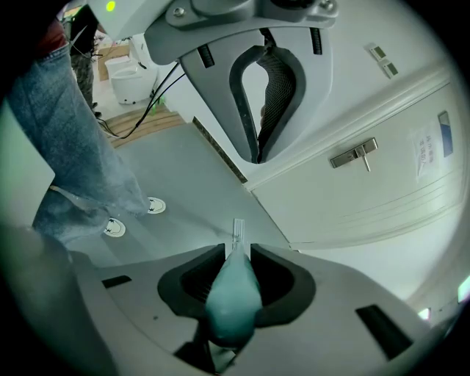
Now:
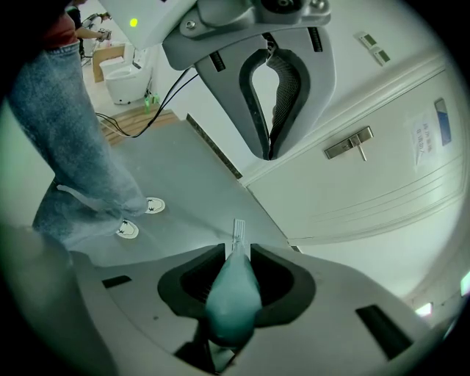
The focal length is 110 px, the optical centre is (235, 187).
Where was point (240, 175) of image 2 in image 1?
[245, 180]
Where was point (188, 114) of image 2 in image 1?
[194, 117]
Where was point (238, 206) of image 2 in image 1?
[242, 211]
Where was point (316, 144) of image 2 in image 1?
[323, 153]
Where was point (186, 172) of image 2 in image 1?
[191, 176]
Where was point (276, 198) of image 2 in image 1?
[280, 203]
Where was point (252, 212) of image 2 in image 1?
[255, 216]
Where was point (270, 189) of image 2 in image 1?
[274, 195]
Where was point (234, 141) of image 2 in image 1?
hidden
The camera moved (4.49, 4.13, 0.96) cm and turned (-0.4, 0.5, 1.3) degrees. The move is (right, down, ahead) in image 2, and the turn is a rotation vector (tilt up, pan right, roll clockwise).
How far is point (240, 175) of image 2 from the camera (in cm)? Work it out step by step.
In image 1: (245, 180)
Lens distortion: small
Corrected for the turn = (245, 180) rotated by (0.4, -0.5, -1.3) degrees = (244, 179)
Disparity in x = 244 − 240 = 4 px, too small to triangulate
Estimated depth ≈ 131.4 cm
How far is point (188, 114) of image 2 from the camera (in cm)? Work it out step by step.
In image 1: (194, 117)
Lens distortion: too large to triangulate
Estimated depth ≈ 119.4 cm
